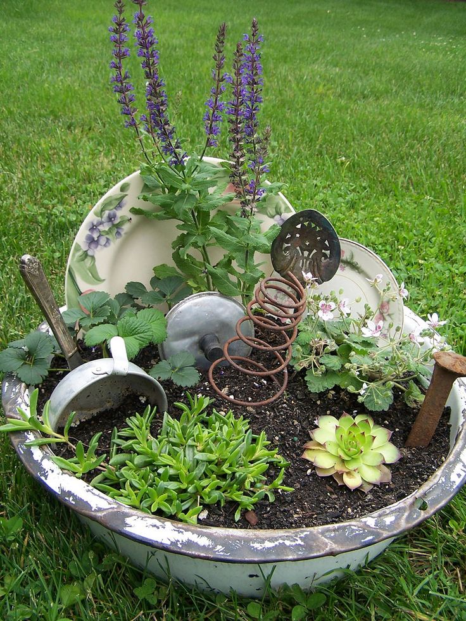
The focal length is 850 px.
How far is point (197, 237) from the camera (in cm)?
84.6
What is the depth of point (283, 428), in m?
0.81
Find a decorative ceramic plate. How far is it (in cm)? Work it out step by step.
Position in the image: (137, 241)
Edge pixels: (68, 258), (287, 201)
Size in the image = sqrt((287 - 68)^2 + (258 - 201)^2) = 226 px
Physical size ≈ 24.0 cm
Depth = focal length * physical size / size in the image = 850 * 24.0 / 226 = 90.3 cm
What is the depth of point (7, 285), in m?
1.07
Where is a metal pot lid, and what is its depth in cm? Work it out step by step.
Position in the image: (205, 328)
Edge pixels: (158, 347), (251, 321)
Size in the image = sqrt((251 - 158)^2 + (347 - 321)^2) = 97 px
Physical size ≈ 9.5 cm
Depth = focal length * physical size / size in the image = 850 * 9.5 / 97 = 83.2 cm
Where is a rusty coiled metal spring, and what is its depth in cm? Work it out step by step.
Position in the image: (266, 323)
Edge pixels: (237, 404), (292, 274)
Size in the image = sqrt((292 - 237)^2 + (404 - 274)^2) = 141 px
Physical size ≈ 13.8 cm
Depth = focal length * physical size / size in the image = 850 * 13.8 / 141 = 83.2 cm
